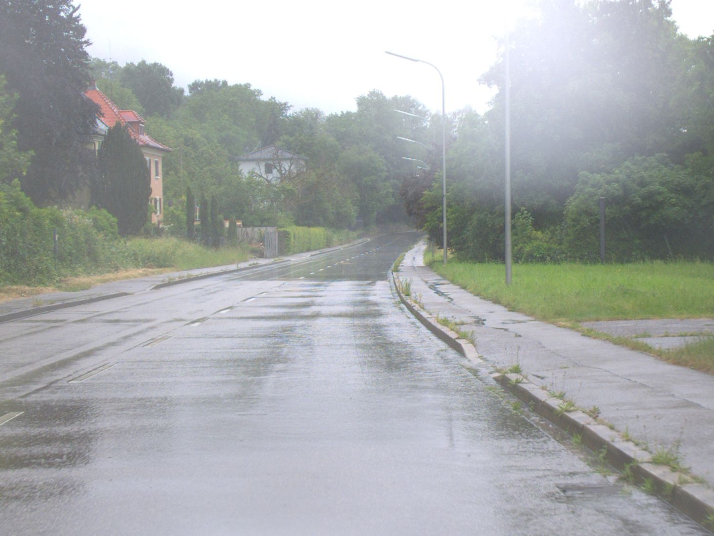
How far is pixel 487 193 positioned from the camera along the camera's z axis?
75124 millimetres

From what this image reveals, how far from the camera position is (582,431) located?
13047 mm

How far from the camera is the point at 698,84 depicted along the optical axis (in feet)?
229

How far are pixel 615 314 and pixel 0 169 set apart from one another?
1874 centimetres

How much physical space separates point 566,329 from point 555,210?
48.8 metres

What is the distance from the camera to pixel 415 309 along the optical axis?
37246 mm

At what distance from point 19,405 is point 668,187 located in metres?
49.9

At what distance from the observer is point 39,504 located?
961 cm

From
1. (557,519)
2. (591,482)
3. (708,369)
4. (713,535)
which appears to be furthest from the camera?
(708,369)

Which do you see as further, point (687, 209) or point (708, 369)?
point (687, 209)

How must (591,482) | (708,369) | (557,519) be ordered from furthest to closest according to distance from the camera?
(708,369), (591,482), (557,519)

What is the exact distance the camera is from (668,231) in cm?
6448

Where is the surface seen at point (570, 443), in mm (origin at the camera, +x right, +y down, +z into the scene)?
(1680, 1370, 13243)

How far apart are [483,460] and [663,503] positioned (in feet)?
6.06

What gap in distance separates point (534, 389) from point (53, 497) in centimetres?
722

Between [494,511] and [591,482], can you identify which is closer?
[494,511]

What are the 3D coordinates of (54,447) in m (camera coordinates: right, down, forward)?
(-2.15, 1.26, 11.88)

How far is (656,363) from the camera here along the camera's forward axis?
61.3 ft

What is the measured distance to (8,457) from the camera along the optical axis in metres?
11.5

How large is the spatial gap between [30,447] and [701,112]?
6077 centimetres

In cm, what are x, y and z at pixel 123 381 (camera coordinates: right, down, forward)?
(-250, 120, 1793)

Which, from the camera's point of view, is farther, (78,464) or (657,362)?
(657,362)

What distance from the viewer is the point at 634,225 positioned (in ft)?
211
